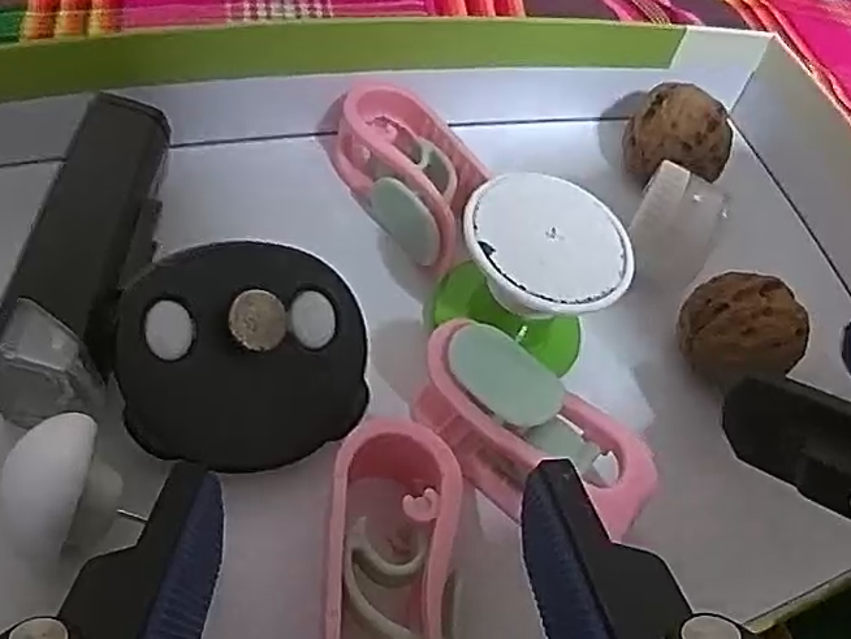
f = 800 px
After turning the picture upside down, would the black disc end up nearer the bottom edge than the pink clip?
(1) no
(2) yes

2

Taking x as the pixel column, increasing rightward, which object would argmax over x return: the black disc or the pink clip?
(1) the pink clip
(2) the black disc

1

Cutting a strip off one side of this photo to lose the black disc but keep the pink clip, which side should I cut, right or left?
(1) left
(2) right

1

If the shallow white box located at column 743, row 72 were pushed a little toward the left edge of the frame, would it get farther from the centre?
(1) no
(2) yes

1

